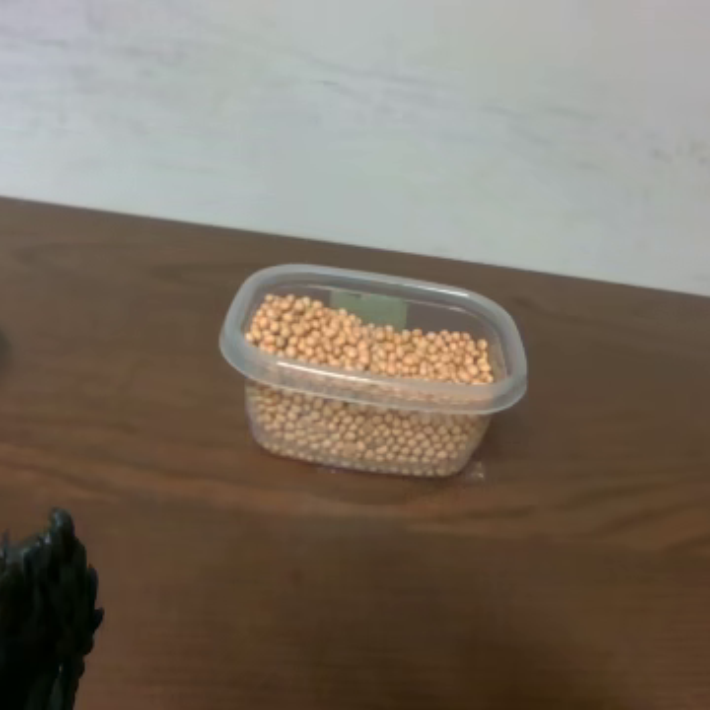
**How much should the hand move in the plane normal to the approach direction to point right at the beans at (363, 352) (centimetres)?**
Go 1.9 centimeters left and 7.5 centimeters down.

